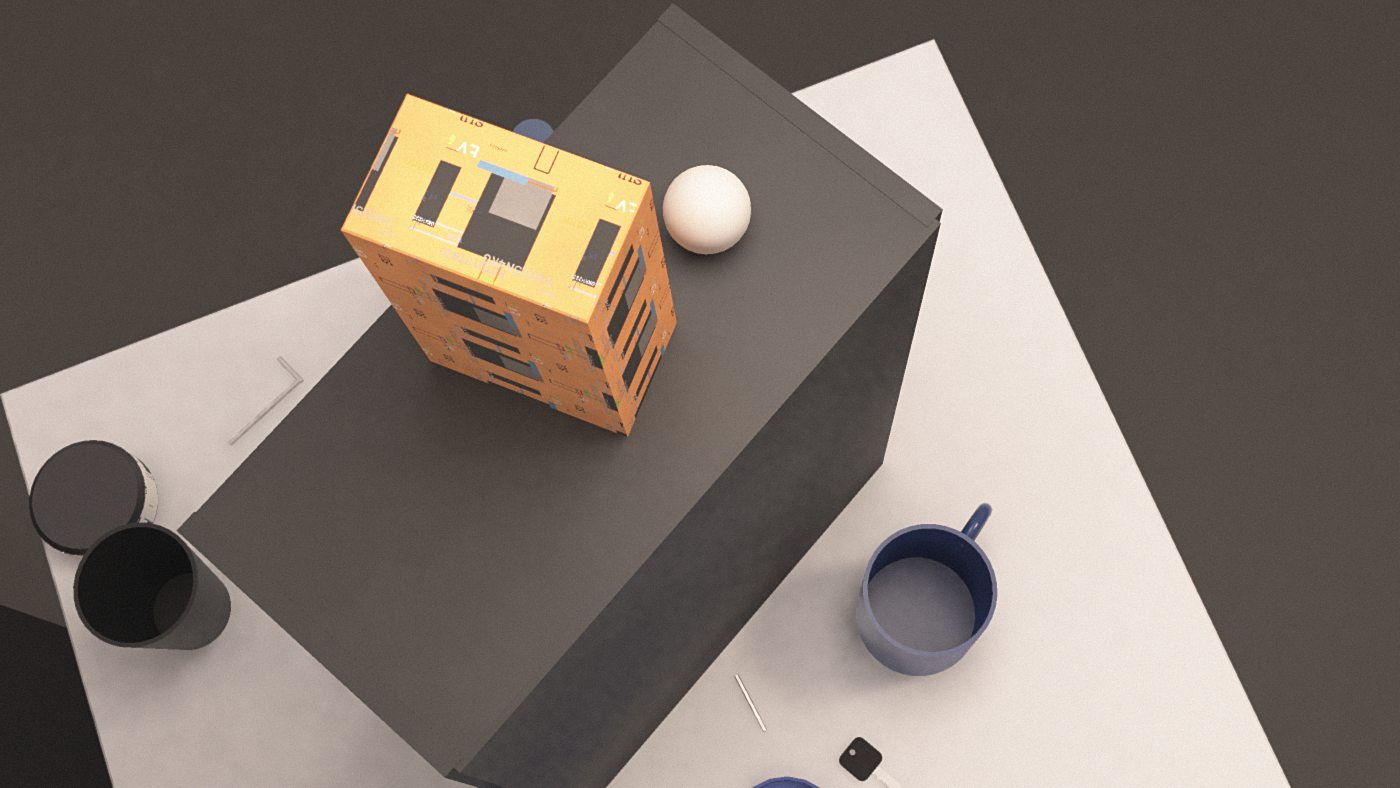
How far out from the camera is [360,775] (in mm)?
1218

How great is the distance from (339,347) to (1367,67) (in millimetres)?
1490

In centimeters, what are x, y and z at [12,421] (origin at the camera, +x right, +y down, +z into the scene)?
(-51.6, 2.1, 130.0)

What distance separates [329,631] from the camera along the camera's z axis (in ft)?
2.487

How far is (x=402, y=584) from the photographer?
76.2 centimetres

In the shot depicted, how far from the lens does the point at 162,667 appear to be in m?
1.245

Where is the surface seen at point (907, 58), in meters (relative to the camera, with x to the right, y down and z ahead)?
(0.161, -0.261, 1.346)

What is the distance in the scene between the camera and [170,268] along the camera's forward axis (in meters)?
2.210

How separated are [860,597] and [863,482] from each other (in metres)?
0.107

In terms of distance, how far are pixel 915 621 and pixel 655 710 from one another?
20.5 cm

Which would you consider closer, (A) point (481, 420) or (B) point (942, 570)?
(A) point (481, 420)

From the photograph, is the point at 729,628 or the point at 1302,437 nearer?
the point at 729,628

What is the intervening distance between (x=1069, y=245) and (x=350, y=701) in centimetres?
123.7

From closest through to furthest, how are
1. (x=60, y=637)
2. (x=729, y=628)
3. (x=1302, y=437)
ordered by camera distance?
(x=729, y=628)
(x=60, y=637)
(x=1302, y=437)

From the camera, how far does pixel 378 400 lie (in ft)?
2.576

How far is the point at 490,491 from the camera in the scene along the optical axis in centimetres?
77.1

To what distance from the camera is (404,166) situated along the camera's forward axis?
63.4cm
